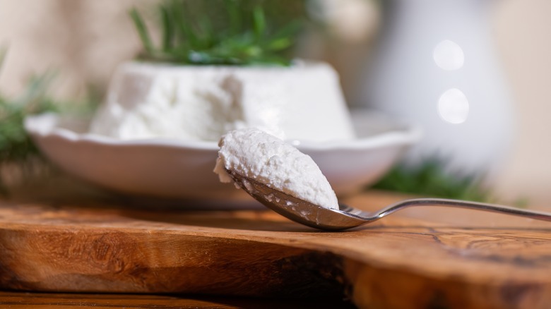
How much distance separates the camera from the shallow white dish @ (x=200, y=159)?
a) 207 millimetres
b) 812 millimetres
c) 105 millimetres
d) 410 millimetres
d)
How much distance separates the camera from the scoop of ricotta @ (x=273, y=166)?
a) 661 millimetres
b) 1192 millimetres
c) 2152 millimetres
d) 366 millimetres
d)
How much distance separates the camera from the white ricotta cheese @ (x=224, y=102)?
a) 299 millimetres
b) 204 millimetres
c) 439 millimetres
c)
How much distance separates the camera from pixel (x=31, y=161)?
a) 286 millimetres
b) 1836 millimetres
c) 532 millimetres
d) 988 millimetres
c)
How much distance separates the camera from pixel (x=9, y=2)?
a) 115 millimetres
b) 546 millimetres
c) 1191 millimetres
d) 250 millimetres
b)
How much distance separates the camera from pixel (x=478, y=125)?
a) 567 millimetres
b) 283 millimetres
a)
